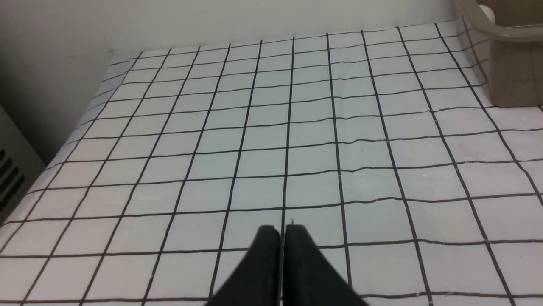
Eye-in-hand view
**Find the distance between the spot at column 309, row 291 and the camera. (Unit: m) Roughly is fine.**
0.08 m

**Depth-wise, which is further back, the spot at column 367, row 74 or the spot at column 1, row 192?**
The spot at column 1, row 192

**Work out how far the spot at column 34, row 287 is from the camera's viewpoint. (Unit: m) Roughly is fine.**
0.29 m

